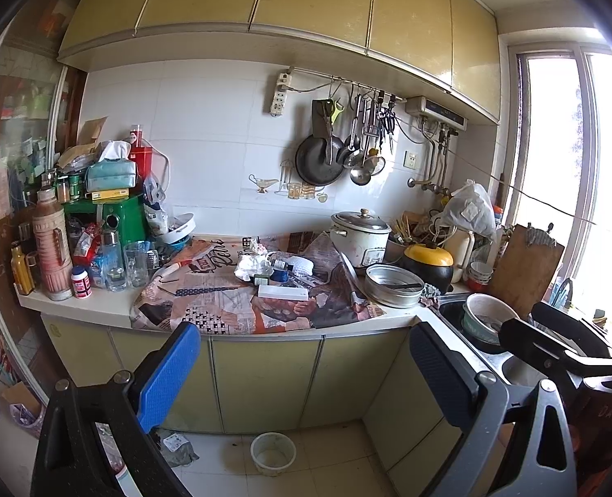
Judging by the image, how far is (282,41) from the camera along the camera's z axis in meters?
0.640

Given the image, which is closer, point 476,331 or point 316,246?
point 476,331

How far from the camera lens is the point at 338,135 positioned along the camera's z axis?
3.431 feet

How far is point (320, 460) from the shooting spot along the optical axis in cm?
84.2

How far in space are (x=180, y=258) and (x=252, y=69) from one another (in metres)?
0.842

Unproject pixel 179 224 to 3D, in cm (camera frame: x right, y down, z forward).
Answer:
(-50.4, -9.8, 91.5)

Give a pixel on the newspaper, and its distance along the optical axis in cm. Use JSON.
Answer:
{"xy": [239, 300], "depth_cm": 72.3}

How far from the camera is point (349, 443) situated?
94.1 centimetres

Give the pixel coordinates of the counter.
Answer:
(80,306)

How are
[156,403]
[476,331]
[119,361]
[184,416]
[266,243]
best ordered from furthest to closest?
[266,243]
[184,416]
[476,331]
[119,361]
[156,403]

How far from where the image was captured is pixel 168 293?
0.682 m

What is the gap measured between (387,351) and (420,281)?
0.294 metres

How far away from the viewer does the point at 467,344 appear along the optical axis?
0.627 meters

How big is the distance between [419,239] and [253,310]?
0.919 meters

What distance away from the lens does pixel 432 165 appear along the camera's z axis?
1.196 meters

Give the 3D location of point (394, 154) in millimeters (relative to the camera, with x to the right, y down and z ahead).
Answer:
(444, -473, 1151)

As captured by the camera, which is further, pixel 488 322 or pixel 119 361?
pixel 488 322

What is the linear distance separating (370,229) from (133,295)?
850 millimetres

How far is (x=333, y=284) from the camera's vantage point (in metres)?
0.900
